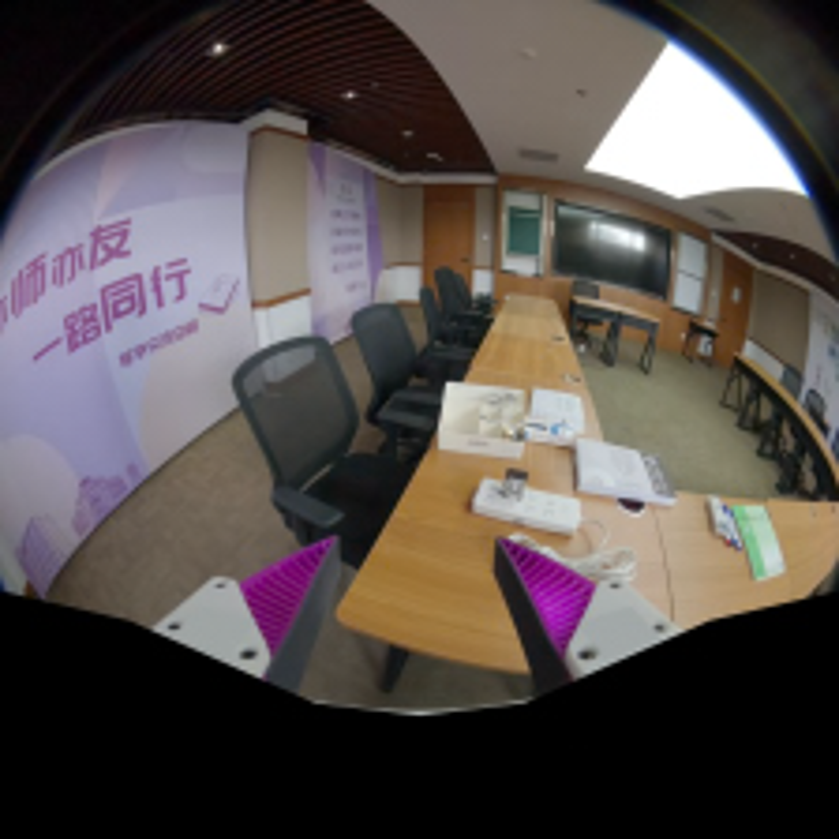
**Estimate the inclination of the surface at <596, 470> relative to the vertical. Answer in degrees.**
89°

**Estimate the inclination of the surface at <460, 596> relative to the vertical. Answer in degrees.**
90°

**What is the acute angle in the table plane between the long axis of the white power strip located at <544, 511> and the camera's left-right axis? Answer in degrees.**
20°

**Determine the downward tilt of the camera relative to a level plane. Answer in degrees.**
31°

